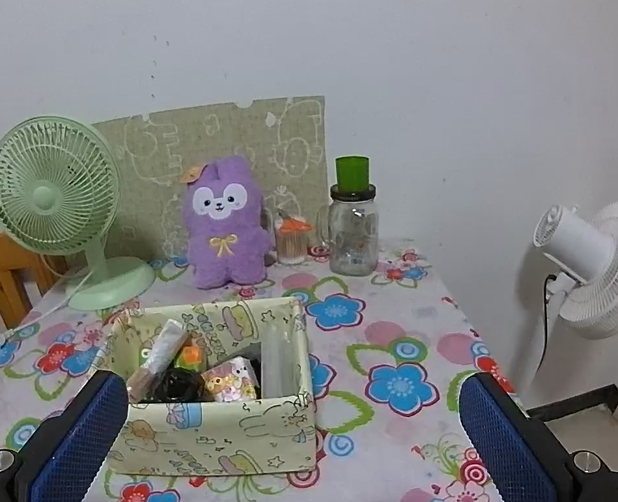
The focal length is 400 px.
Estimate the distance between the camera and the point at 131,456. It's 11.3 inches away.
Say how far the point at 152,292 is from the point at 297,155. 13.7 inches
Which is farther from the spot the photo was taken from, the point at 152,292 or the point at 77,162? The point at 152,292 is more distant.
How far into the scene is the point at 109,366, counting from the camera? Approximately 13.2 inches.
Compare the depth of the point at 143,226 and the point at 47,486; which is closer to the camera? The point at 47,486 sits closer.
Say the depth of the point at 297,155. Estimated at 27.7 inches.
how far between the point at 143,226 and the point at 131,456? Close to 20.6 inches.
